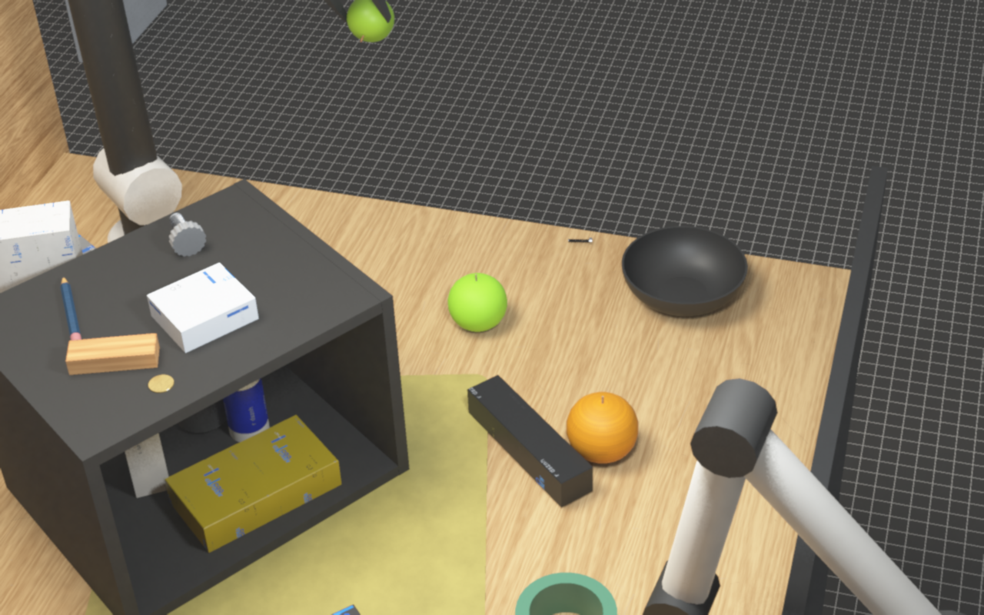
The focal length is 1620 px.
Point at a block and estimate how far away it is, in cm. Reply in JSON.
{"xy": [112, 354], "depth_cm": 163.5}
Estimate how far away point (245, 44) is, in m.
4.21
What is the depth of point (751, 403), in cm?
136.8
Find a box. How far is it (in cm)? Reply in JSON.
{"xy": [253, 483], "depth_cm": 180.7}
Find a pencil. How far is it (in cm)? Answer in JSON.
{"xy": [70, 310], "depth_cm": 170.7}
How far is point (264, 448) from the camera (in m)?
1.85
